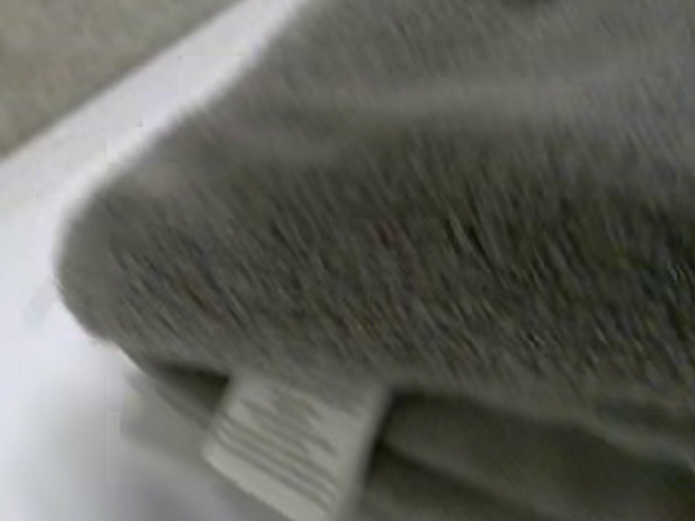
At what distance from the camera does point x=5, y=343 appear, in meters? Number only.

0.340

Can you estimate how far point x=235, y=1 is from point x=5, y=343, in meters? Number only.

0.468

Is point x=235, y=1 nearer to the camera than point x=208, y=63, or the other way round?

point x=208, y=63

Nearer to camera: point x=161, y=10, or point x=197, y=72?

point x=197, y=72

Point x=112, y=94 is less than 0.4 m from camera, true? Answer yes or no.

No

Is point x=70, y=123 at less than 1 m from the camera? Answer yes or no.

Yes

Between point x=197, y=72 and point x=161, y=10, what's the distance, in meters? Number only.

0.135

